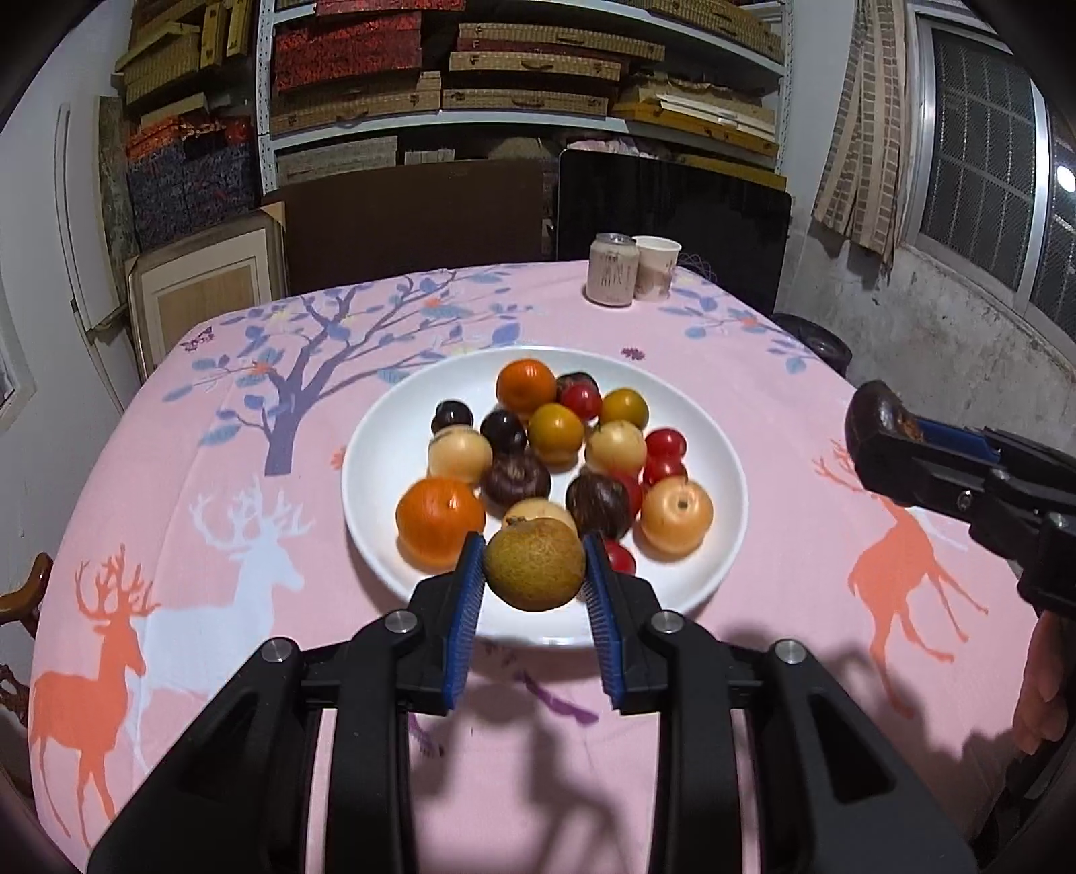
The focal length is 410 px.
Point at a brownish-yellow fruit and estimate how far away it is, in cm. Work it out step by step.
Location: (535, 562)
Endpoints: (532, 519), (537, 612)
Apparent size = √((537 - 532)² + (612 - 519)²) = 93 px
Real size ≈ 2.6 cm
Distance = focal length × real size / apparent size = 410 × 2.6 / 93 = 11.5 cm
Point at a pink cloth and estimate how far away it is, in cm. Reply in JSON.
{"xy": [774, 404], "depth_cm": 36.9}
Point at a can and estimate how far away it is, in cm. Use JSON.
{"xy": [611, 269], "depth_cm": 48.9}
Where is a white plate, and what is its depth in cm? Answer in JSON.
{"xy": [377, 431], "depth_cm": 26.9}
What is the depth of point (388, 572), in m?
0.181
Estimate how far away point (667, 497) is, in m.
0.223
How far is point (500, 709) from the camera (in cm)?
16.9
